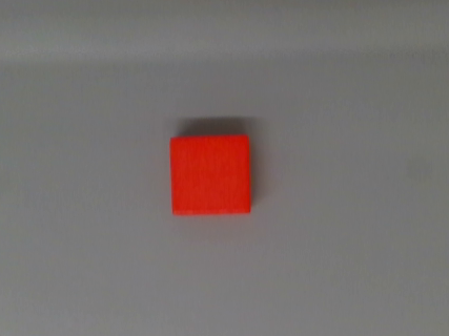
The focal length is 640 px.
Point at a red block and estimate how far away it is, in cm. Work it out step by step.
Pixel: (210, 175)
Edge pixels: (171, 175), (252, 173)
Apparent size = sqrt((252 - 171)**2 + (175 - 173)**2) = 81 px
Real size ~ 4.6 cm
Distance from the camera = focal length * real size / apparent size = 640 * 4.6 / 81 = 36.3 cm
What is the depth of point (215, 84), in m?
0.380
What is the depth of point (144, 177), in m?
0.385
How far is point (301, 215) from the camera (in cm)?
38.5
